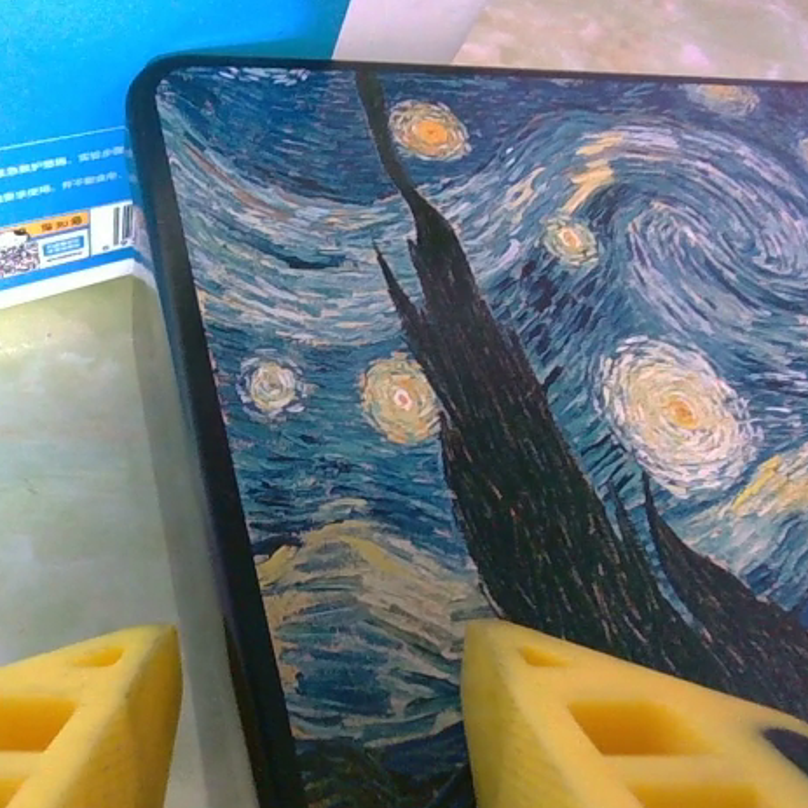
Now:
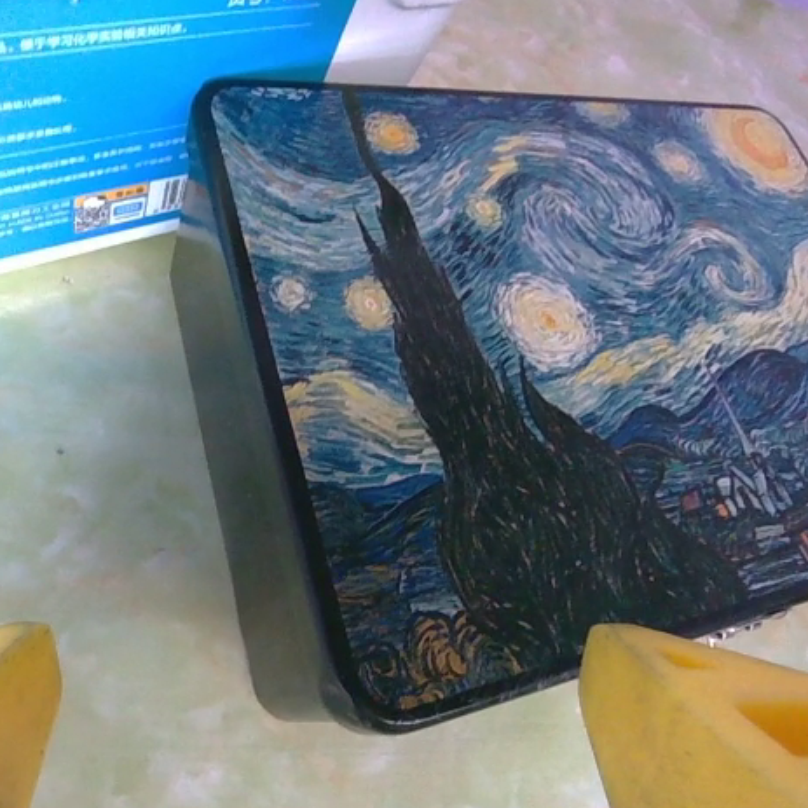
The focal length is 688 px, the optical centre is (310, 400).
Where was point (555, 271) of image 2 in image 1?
[683, 332]
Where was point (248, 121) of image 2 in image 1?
[212, 115]
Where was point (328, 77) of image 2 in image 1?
[338, 52]
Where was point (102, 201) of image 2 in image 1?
[22, 237]
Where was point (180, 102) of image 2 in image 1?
[116, 91]
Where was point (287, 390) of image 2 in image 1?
[261, 562]
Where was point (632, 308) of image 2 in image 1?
[802, 384]
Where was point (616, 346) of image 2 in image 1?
[787, 448]
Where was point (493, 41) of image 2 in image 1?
[541, 28]
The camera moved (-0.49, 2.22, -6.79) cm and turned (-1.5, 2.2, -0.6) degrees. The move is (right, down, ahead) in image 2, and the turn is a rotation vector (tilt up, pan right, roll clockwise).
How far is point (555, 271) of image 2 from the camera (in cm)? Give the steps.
Same point in image 1: (683, 332)
Lens distortion: small
Corrected for the turn = (683, 332) rotated by (1.5, -2.2, 0.6) degrees = (651, 319)
Disparity in x = 651 - 555 = 96 px
Pixels from centre = 651 - 310 = 341 px
Depth = (focal length * move right - pixels from centre * move ahead) / disparity = (688 * (-0.49) - 341 * (-6.79)) / 96 = (-337.12 - (-2315.39)) / 96 = 1978.27 / 96 = 20.6 cm
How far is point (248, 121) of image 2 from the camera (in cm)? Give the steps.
Same point in image 1: (212, 115)
Lens distortion: small
Corrected for the turn = (212, 115) rotated by (1.5, -2.2, 0.6) degrees = (187, 91)
Disparity in x = 187 - 248 = -61 px
Pixels from centre = 187 - 310 = -123 px
Depth = (focal length * move right - pixels from centre * move ahead) / disparity = (688 * (-0.49) - (-123) * (-6.79)) / (-61) = (-337.12 - 835.17) / (-61) = -1172.29 / (-61) = 19.2 cm
